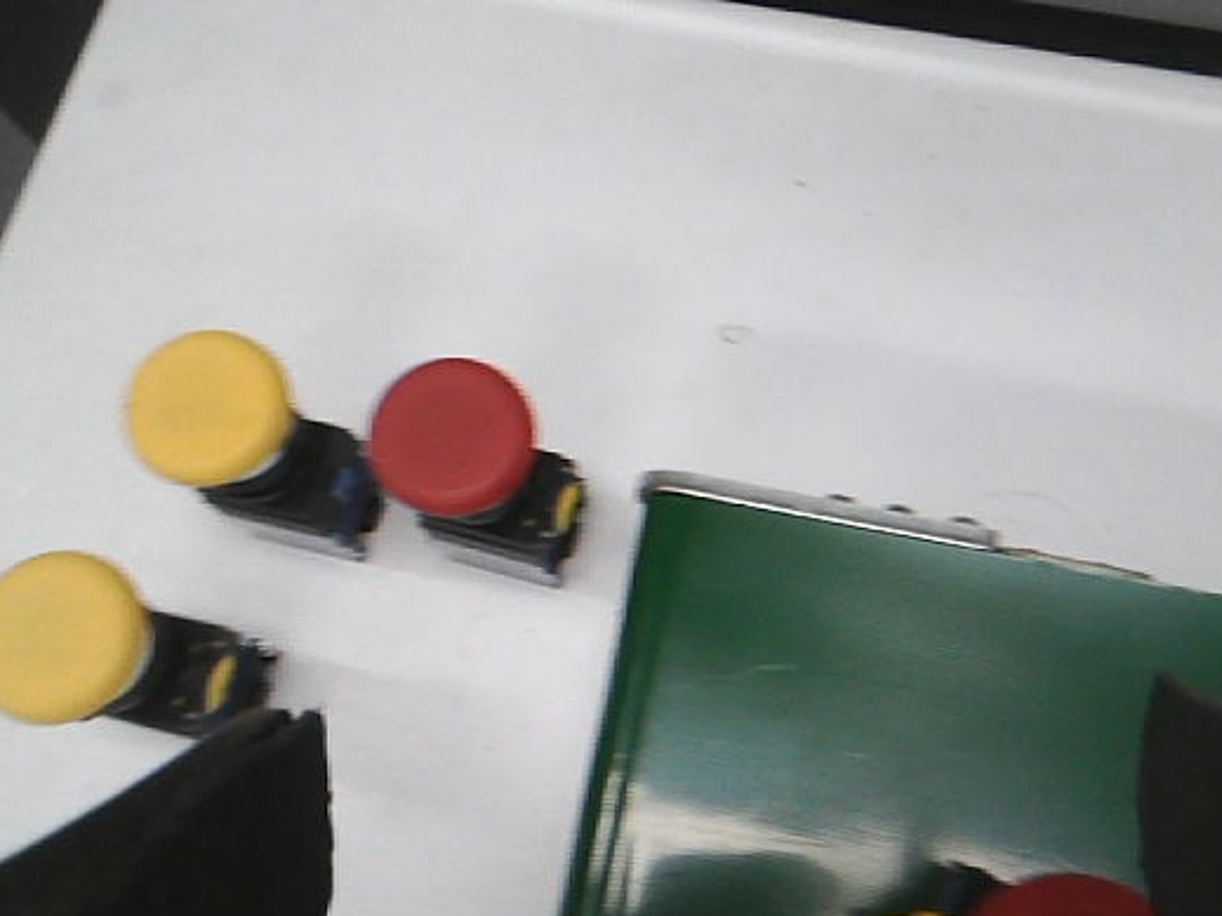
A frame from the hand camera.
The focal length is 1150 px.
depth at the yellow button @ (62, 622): 9.8in
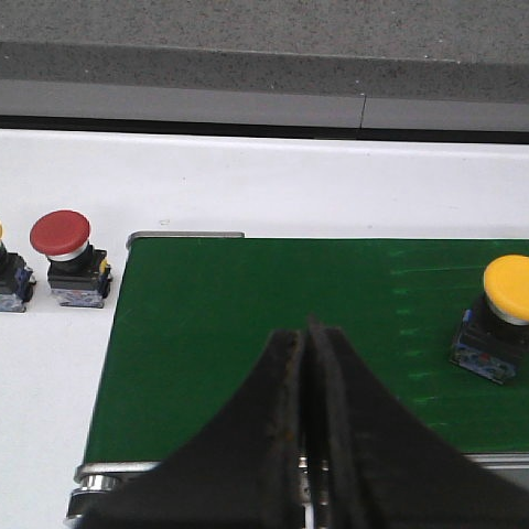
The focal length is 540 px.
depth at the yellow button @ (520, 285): 10.8in
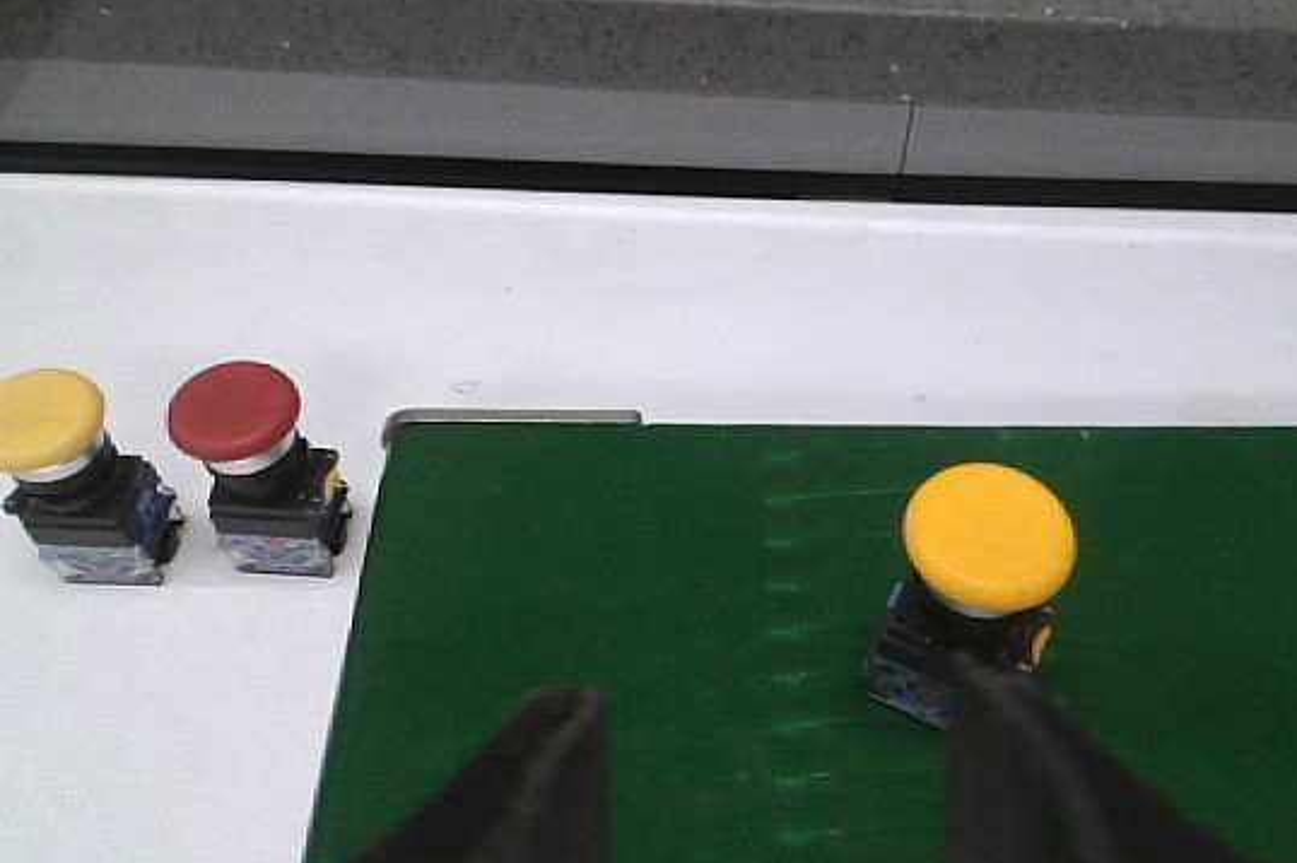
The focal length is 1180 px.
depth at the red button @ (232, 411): 14.0in
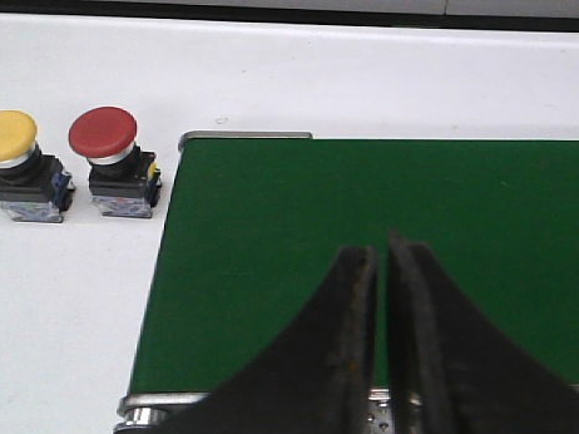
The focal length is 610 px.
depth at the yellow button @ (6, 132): 14.0in
